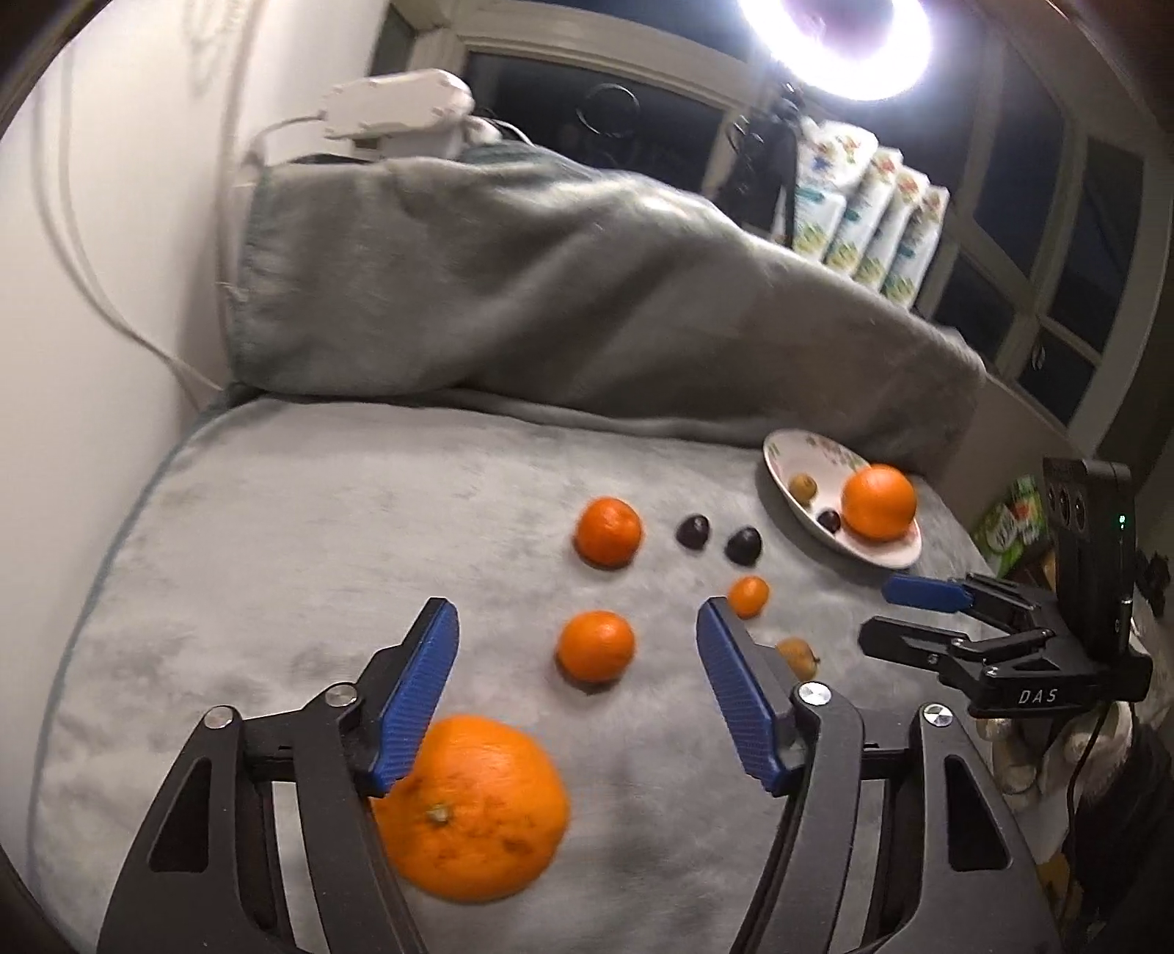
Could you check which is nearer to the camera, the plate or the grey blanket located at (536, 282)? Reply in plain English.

the grey blanket

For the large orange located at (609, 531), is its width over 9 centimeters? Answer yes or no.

no

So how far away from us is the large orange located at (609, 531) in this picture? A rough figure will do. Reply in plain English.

It's about 26 centimeters away.

